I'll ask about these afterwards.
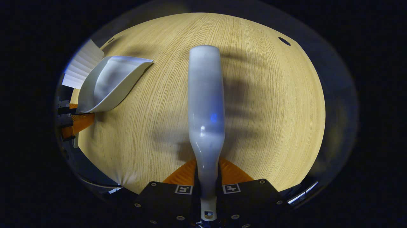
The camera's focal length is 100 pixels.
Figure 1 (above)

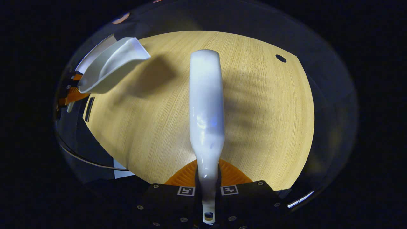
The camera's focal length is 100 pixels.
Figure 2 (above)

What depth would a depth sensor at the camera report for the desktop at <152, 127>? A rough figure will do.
about 205 mm
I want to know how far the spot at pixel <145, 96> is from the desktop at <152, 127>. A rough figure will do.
about 91 mm
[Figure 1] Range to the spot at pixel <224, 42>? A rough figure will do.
about 161 mm
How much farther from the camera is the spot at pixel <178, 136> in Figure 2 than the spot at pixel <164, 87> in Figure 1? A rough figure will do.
33 mm
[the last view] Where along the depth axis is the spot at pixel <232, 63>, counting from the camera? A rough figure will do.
about 207 mm
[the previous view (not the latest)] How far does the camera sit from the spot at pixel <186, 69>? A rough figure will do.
about 163 mm
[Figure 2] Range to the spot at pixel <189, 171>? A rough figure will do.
about 98 mm
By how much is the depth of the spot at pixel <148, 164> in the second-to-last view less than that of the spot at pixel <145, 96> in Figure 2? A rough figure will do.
62 mm
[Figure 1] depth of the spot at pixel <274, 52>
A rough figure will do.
about 155 mm
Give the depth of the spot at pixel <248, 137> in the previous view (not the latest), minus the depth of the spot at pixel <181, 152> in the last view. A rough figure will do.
-33 mm
